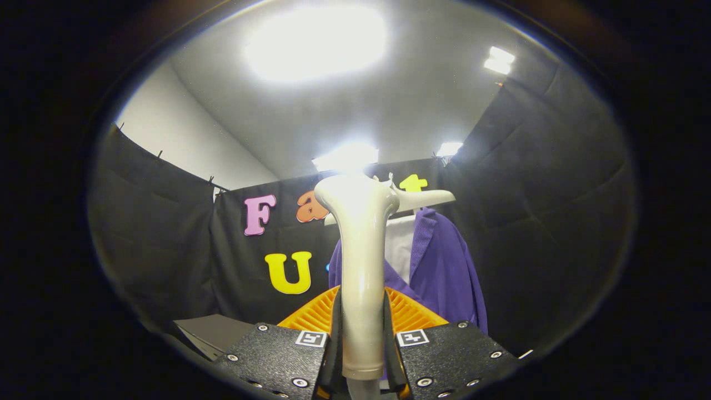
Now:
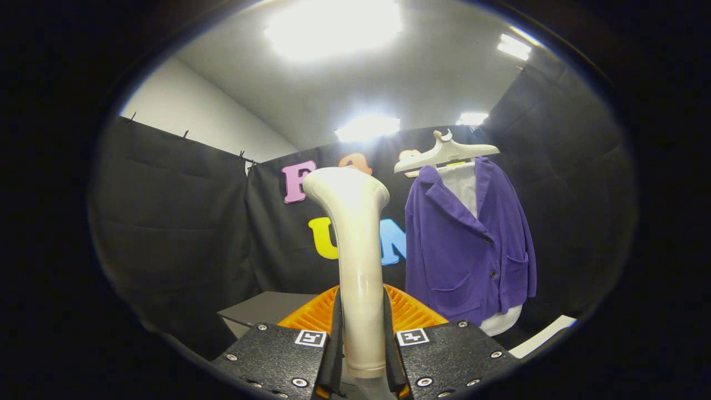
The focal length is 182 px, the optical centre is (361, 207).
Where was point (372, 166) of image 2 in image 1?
hidden
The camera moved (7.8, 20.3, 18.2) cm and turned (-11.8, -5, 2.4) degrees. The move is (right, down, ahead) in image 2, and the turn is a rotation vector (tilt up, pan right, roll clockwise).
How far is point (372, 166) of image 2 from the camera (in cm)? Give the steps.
Same point in image 1: hidden, so can't triangulate
Estimated depth ≈ 90.7 cm
